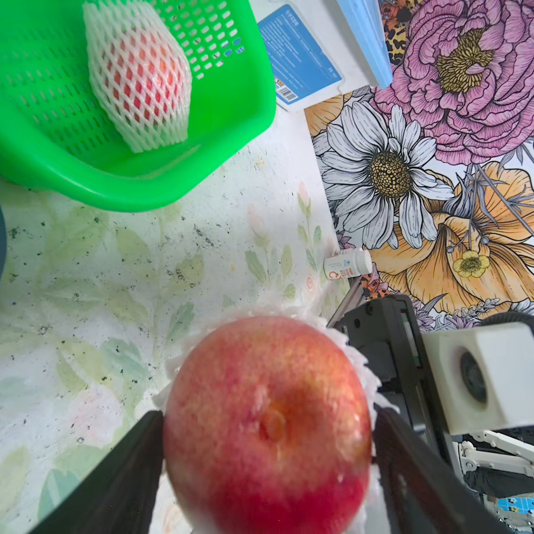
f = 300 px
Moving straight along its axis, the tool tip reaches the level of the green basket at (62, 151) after 6.3 centimeters.
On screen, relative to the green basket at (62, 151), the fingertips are lower.
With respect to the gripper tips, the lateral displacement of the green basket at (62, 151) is 8.5 centimeters left.
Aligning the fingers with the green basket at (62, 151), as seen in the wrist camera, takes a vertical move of 7.0 centimeters up.
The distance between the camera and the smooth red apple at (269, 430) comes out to 7.8 centimeters.
